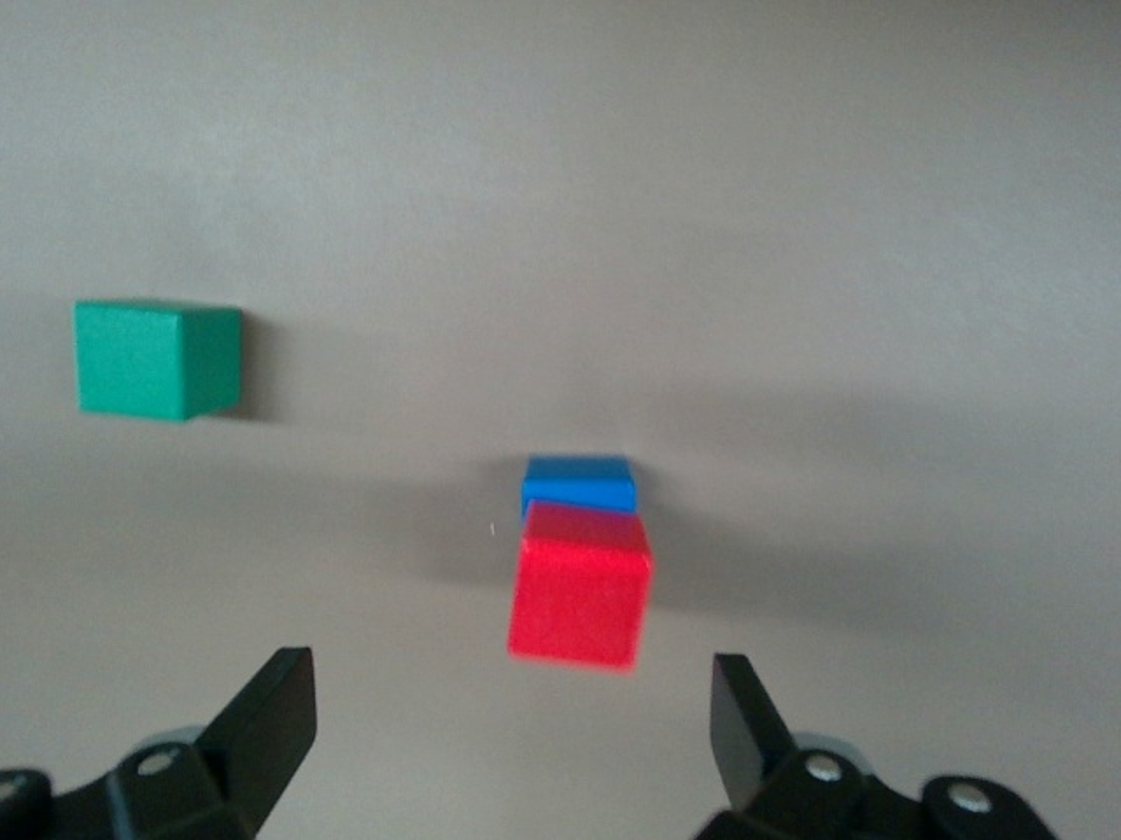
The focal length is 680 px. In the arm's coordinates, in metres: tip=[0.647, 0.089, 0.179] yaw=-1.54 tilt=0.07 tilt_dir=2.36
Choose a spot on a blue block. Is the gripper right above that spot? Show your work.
Blue block: at (578, 482)
Where the gripper would land: (548, 532)
Gap right in the picture ≈ 0.011 m
Gap up in the picture ≈ 0.011 m
Picture right, in the arm's axes = (cos(yaw), sin(yaw)) = (cos(-1.54), sin(-1.54)) = (0.031, -1.000)
Picture up, in the arm's axes = (-sin(yaw), cos(yaw)) = (1.000, 0.031)
Move = gap right · picture right + gap up · picture up = 0.011 · (0.031, -1.000) + 0.011 · (1.000, 0.031) = (0.011, -0.011) m
Goal = tip + move = (0.647, 0.089) + (0.011, -0.011) = (0.658, 0.078) m
Distance to move = √(0.011² + (-0.011)²) = 0.016 m
Lined up (within 0.02 m)? 0.016 < 0.02, so yes
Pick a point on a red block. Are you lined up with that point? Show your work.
Red block: at (578, 587)
Where the gripper would land: (548, 532)
Gap right in the picture ≈ 0.012 m
Gap up in the picture ≈ -0.019 m
Picture right, in the arm's axes = (cos(yaw), sin(yaw)) = (cos(-1.54), sin(-1.54)) = (0.031, -1.000)
Picture up, in the arm's axes = (-sin(yaw), cos(yaw)) = (1.000, 0.031)
Move = gap right · picture right + gap up · picture up = 0.012 · (0.031, -1.000) + (-0.019) · (1.000, 0.031) = (-0.019, -0.013) m
Goal = tip + move = (0.647, 0.089) + (-0.019, -0.013) = (0.628, 0.076) m
Distance to move = √((-0.019)² + (-0.013)²) = 0.023 m
Lined up (within 0.02 m)? 0.023 ≥ 0.02, so no
